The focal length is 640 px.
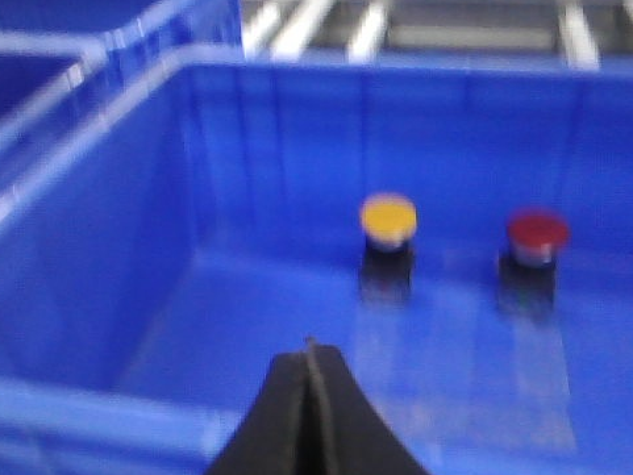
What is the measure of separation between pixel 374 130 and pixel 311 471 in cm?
35.4

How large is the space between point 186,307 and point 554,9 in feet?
2.22

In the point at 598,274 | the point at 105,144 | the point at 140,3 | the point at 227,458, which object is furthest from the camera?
the point at 140,3

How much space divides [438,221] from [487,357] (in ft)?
0.35

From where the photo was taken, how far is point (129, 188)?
38.1 cm

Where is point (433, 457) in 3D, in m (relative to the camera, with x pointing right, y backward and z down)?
(0.031, -0.172, 0.058)

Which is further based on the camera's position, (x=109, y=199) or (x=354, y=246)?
(x=354, y=246)

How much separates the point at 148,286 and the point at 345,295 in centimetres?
13.3

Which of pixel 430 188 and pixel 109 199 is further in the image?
pixel 430 188

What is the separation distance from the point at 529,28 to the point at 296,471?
0.90 meters

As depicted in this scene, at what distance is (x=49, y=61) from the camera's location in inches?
17.66

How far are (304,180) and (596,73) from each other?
20.1 cm

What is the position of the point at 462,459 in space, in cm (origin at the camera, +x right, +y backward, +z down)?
(3.8, -17.1, 5.8)

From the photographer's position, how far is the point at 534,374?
1.276 ft

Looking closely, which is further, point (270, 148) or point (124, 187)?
point (270, 148)

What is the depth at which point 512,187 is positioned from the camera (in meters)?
0.44

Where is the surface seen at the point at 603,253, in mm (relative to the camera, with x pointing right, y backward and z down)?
(200, -456, 11)

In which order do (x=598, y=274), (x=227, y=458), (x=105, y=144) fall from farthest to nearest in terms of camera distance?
(x=598, y=274), (x=105, y=144), (x=227, y=458)

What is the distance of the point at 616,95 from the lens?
389 millimetres

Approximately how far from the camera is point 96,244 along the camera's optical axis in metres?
0.35

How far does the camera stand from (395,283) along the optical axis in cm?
42.1

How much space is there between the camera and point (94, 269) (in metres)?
0.35

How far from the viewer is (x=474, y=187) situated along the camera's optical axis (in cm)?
44.3
